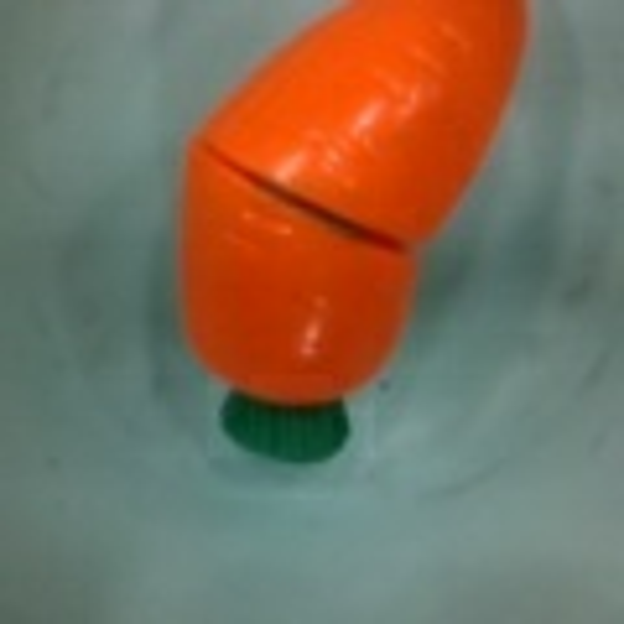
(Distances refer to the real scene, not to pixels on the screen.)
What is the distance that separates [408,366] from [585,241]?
1.44 inches

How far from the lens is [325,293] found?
10.1 cm

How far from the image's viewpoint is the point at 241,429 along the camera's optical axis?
0.391 feet

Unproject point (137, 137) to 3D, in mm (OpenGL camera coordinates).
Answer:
(-31, 31, -123)

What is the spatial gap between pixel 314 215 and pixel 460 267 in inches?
1.81

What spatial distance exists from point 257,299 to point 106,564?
4.6 centimetres

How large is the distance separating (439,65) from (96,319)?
0.068m

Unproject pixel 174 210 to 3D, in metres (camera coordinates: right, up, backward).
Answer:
(-0.026, 0.020, -0.126)

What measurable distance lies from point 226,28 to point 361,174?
42 mm

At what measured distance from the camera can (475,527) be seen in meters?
0.128

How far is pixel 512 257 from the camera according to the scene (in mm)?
134

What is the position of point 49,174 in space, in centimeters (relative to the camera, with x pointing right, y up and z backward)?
(-4.4, 2.5, -12.3)

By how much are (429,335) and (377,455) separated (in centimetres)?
2.3

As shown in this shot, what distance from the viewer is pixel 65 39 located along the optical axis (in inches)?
4.70

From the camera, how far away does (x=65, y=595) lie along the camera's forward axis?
107 millimetres

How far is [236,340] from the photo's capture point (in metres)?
0.105

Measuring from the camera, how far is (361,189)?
0.315 ft

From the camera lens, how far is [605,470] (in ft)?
0.405
